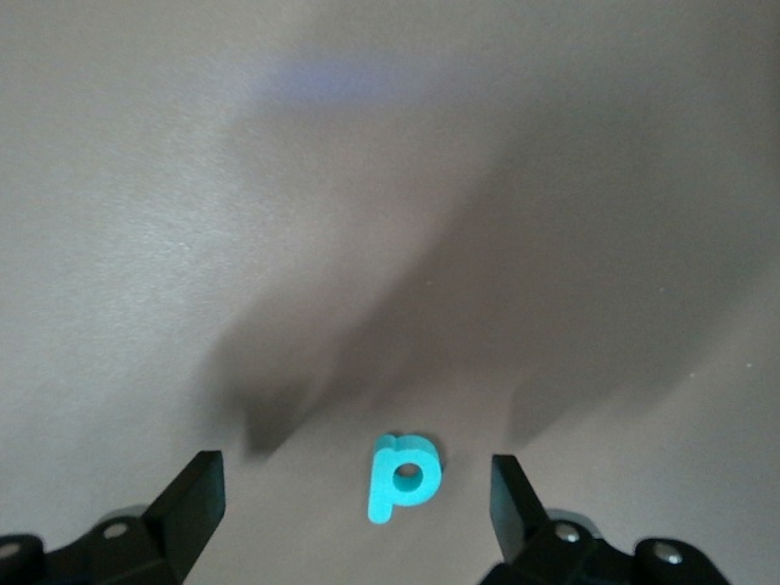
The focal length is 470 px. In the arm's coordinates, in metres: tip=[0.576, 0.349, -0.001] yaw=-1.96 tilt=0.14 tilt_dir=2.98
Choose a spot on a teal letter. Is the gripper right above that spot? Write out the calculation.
Teal letter: at (391, 488)
Where the gripper would land: (362, 456)
Gap right in the image ≈ 0.011 m
Gap up in the image ≈ -0.008 m
Image right, in the arm's axes = (cos(yaw), sin(yaw)) = (cos(-1.96), sin(-1.96)) = (-0.379, -0.925)
Image up, in the arm's axes = (-sin(yaw), cos(yaw)) = (0.925, -0.379)
Move = gap right × image right + gap up × image up = 0.011 × (-0.379, -0.925) + (-0.008) × (0.925, -0.379) = (-0.012, -0.007) m
Goal = tip + move = (0.576, 0.349) + (-0.012, -0.007) = (0.564, 0.342) m
Distance to move = √((-0.012)² + (-0.007)²) = 0.014 m
Lined up (within 0.02 m)? 0.014 < 0.02, so yes
